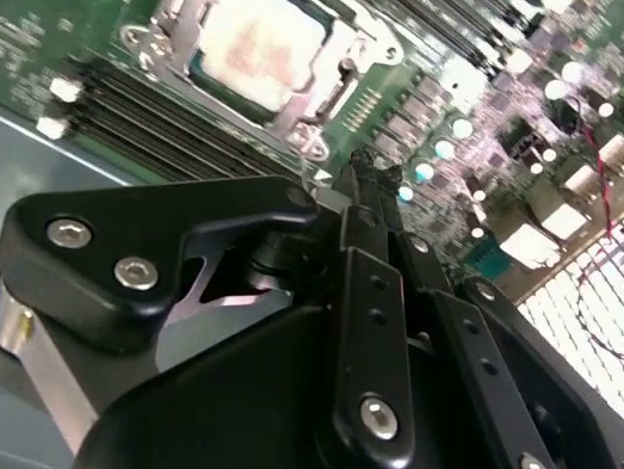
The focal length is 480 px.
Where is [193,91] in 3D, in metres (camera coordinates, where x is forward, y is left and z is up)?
(0.207, 0.052, 0.063)

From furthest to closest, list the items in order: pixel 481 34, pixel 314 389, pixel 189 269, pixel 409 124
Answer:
pixel 409 124 → pixel 481 34 → pixel 189 269 → pixel 314 389

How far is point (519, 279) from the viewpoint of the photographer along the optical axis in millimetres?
231

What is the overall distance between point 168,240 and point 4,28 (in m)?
0.180

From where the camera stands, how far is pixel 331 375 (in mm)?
69

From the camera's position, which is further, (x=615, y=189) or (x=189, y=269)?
(x=615, y=189)

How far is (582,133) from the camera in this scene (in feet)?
0.631

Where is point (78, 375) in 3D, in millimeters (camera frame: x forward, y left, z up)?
(67, 32, -20)

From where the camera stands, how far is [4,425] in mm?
287

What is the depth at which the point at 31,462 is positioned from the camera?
29.0 centimetres

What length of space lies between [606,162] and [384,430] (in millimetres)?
195

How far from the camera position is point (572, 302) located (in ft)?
0.659

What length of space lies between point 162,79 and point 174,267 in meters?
0.152

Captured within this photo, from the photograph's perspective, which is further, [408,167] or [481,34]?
[408,167]

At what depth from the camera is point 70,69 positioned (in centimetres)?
19.2

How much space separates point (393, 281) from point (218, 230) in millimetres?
36

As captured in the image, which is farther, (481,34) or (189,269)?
(481,34)

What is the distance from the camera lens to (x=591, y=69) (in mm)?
195

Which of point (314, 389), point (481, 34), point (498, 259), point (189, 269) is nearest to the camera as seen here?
point (314, 389)

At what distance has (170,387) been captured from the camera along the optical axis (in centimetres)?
6.3

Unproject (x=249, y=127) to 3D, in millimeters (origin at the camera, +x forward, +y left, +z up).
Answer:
(217, 28, 49)

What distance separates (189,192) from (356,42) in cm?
12.4

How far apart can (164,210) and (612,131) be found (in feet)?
0.652
